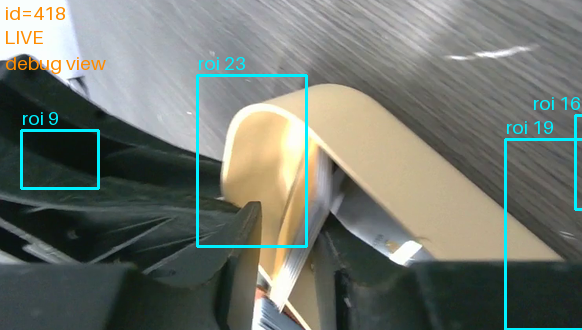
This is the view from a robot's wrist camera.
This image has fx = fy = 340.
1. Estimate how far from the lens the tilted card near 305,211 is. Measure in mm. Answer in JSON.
{"result_mm": 121}
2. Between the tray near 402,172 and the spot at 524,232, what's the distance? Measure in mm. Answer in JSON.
{"result_mm": 43}
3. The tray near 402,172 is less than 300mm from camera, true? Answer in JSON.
{"result": true}
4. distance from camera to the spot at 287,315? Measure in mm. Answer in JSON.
{"result_mm": 275}
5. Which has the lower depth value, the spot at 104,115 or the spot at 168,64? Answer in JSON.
{"result": "spot at 104,115"}
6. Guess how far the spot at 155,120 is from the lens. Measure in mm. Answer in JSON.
{"result_mm": 337}
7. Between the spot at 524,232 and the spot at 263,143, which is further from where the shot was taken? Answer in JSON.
{"result": "spot at 263,143"}
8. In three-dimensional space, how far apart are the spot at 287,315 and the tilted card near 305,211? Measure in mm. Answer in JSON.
{"result_mm": 187}
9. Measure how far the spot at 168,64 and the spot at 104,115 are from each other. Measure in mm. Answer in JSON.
{"result_mm": 111}
